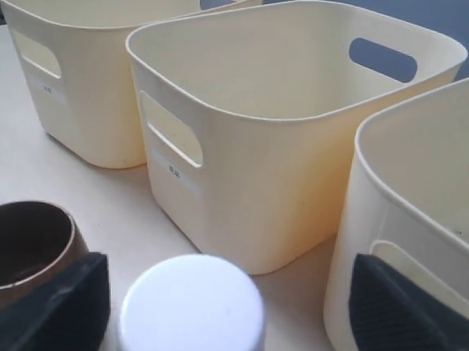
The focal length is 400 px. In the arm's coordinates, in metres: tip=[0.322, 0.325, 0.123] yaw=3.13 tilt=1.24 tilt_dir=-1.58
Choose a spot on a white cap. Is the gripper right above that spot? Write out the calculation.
White cap: pixel (191, 318)
Spot straight below the gripper: (233, 281)
Offset right in the image ~ -0.011 m
Offset up in the image ~ -0.017 m
Image right, in the arm's axes = (cos(yaw), sin(yaw)) = (cos(3.13), sin(3.13)) = (-1.000, 0.012)
Image up, in the arm's axes = (-sin(yaw), cos(yaw)) = (-0.012, -1.000)
Move = offset right * image right + offset up * image up = -0.011 * (-1.000, 0.012) + (-0.017) * (-0.012, -1.000) = (0.011, 0.017) m
Target = tip + move = (0.322, 0.325) + (0.011, 0.017) = (0.333, 0.342) m
Length of the move = sqrt(0.011**2 + 0.017**2) = 0.02025 m
Lined up (within 0.02 m)? 0.02025 >= 0.02, so no
